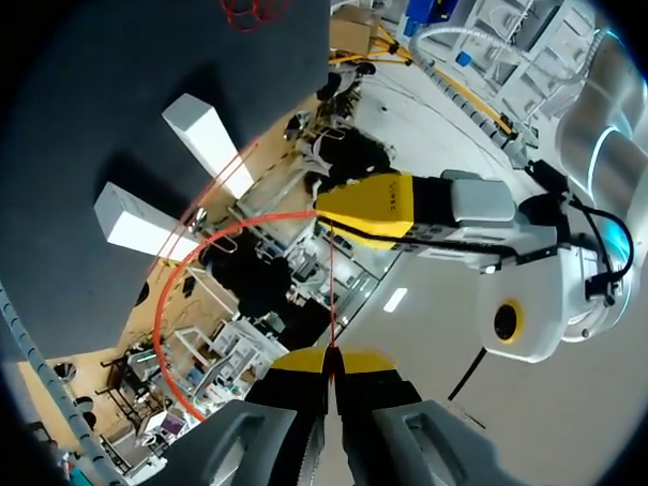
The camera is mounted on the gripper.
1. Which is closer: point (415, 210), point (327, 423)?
point (415, 210)
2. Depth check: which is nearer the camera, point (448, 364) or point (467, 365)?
point (467, 365)
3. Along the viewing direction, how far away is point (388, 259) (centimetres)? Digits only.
628
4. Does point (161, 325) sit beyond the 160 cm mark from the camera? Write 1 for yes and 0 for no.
1
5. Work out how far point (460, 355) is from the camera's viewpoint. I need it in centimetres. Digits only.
170
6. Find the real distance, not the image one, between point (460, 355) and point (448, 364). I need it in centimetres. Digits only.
16
